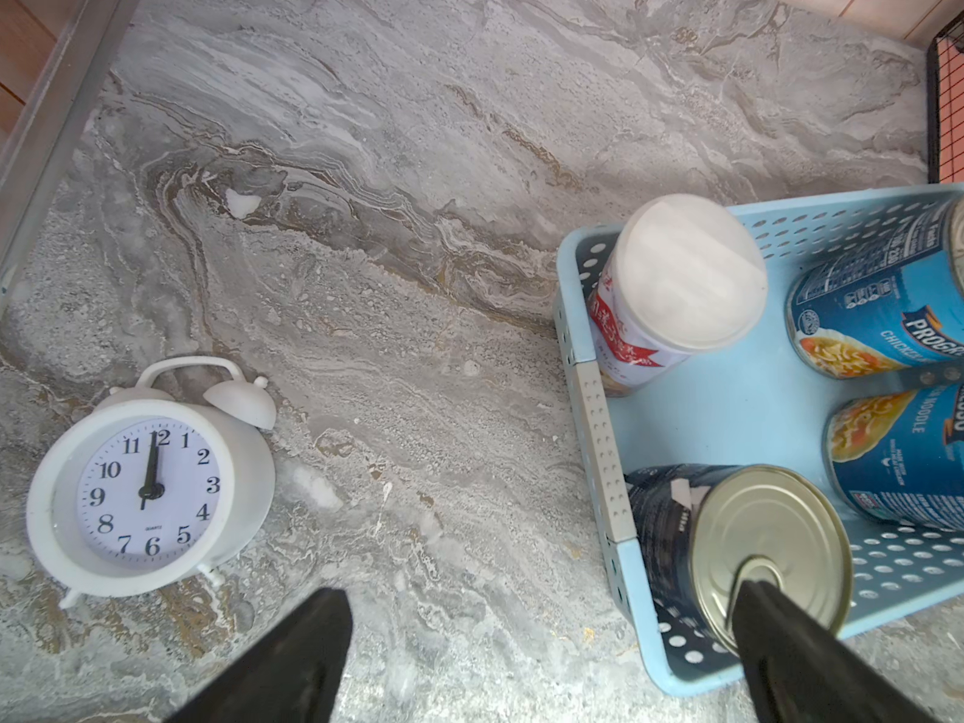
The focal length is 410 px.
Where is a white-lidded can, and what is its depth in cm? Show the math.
Position in the image: (676, 289)
Edge pixels: (632, 215), (699, 354)
Apparent size = √((699 − 632)² + (354 − 215)²) = 154 px
Actual size ≈ 6.0 cm
Distance = focal length × actual size ÷ apparent size = 410 × 6.0 ÷ 154 = 16.0 cm
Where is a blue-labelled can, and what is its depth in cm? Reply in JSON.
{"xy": [903, 311], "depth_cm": 23.1}
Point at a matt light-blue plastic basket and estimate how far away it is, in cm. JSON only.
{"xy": [713, 424], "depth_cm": 28.6}
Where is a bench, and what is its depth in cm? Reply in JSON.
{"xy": [410, 247], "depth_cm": 27.6}
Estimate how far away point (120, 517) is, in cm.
19.7
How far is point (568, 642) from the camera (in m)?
0.25
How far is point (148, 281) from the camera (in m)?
0.24
